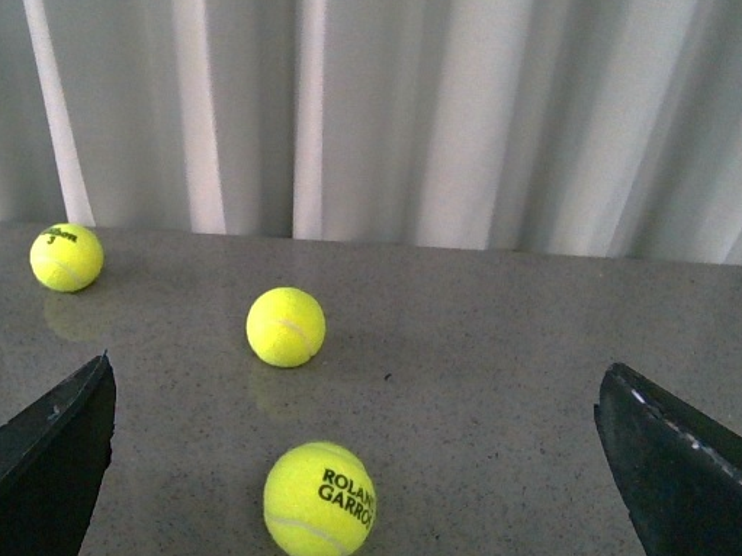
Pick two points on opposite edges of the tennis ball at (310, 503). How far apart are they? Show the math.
True size: about 6.5 cm
Opposite edges: (265, 503), (375, 503)
Size in pixels = 375 - 265 = 110 px
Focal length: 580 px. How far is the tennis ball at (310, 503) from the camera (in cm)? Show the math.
Depth = focal length * true size / size in pixels = 580 * 6.5 / 110 = 34.3 cm
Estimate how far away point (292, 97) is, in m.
0.636
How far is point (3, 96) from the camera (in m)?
0.656
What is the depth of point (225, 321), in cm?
55.9
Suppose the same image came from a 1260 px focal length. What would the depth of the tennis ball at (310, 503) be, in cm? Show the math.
Depth = focal length * true size / size in pixels = 1260 * 6.5 / 110 = 74.5 cm
